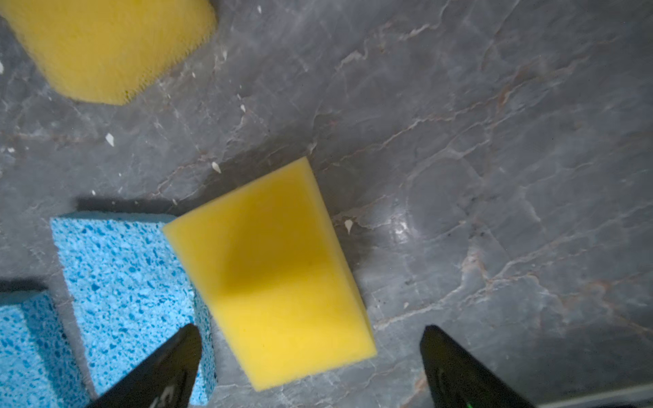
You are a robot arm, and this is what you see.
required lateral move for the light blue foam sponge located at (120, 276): left
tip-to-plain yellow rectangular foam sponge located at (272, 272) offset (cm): left by 2.0, then up by 1.4, then forward by 1.9
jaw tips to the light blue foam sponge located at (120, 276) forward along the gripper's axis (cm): 3.6
